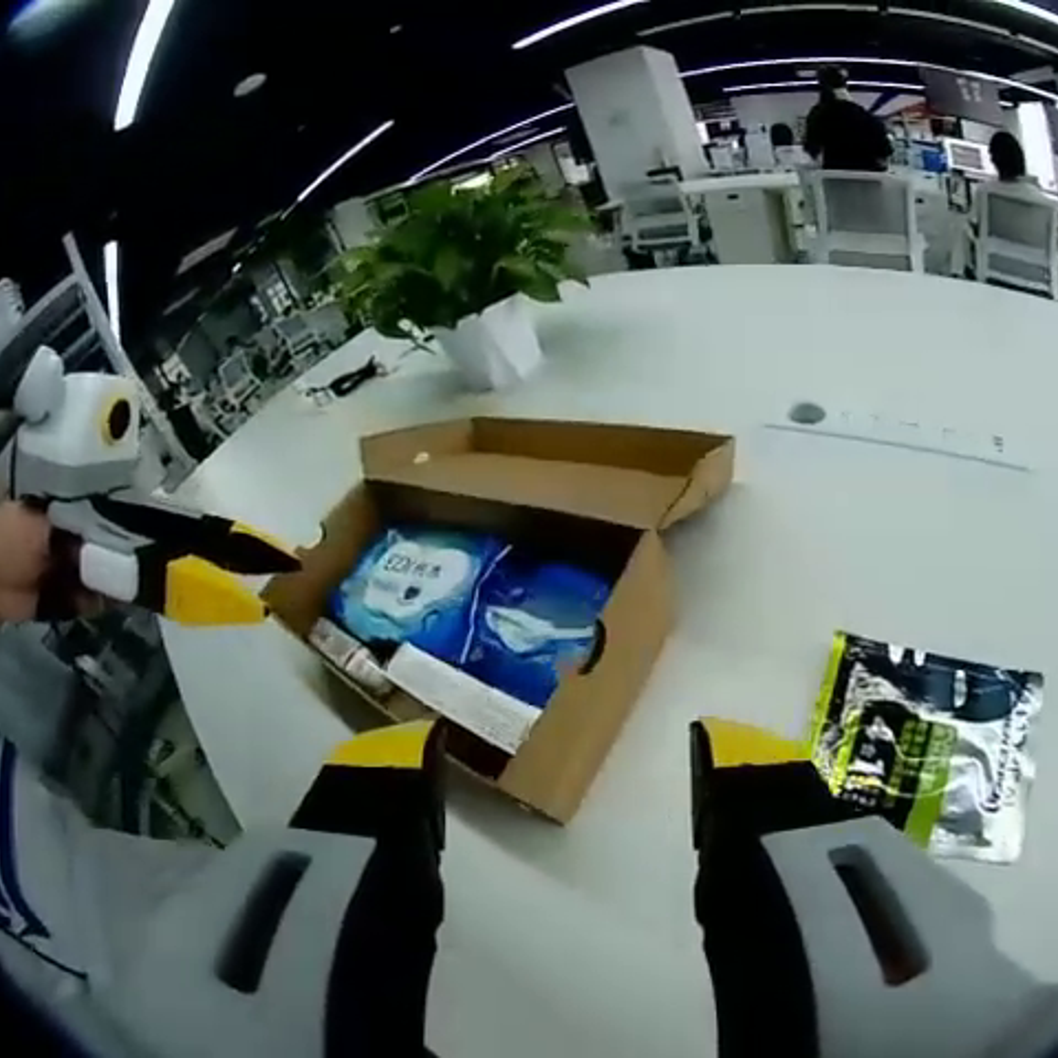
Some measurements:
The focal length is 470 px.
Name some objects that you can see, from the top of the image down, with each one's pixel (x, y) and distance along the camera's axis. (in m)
white office chair: [657, 217], 2.657 m
white office chair: [862, 219], 1.314 m
green potted plant: [457, 267], 0.487 m
white office chair: [294, 336], 4.576 m
blue wipes package: [415, 585], 0.345 m
blue wipes package: [532, 622], 0.279 m
brown cardboard box: [651, 649], 0.276 m

